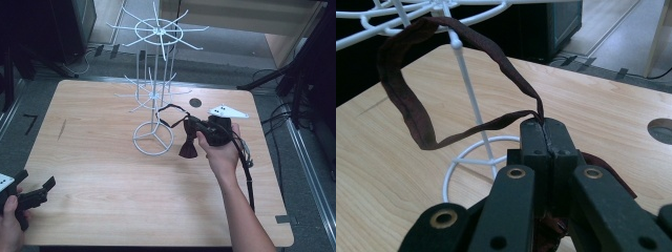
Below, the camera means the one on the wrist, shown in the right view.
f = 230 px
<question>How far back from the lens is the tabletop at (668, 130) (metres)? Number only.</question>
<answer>0.289</answer>
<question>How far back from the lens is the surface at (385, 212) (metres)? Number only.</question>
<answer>0.286</answer>
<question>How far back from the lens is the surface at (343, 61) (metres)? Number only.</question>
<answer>0.783</answer>
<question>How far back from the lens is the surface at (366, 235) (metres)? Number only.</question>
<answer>0.269</answer>
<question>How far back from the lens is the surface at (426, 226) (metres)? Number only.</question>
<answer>0.055</answer>
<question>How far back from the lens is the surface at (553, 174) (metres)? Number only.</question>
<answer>0.079</answer>
